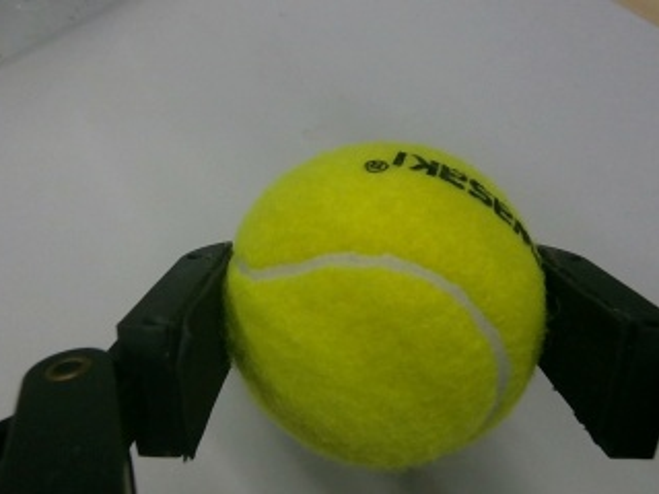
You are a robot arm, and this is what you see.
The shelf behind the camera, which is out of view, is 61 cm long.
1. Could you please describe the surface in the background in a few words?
A plain, smooth, pale grey surface
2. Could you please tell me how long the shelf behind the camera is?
The shelf behind the camera is 61 cm long.
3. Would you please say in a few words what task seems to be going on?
Gripping a ball between two jaws
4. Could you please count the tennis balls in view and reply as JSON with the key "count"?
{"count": 1}
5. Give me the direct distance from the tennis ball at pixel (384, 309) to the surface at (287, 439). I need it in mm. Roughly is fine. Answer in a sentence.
The real-world distance between the tennis ball at pixel (384, 309) and the surface at (287, 439) is approximately 77 millimetres.
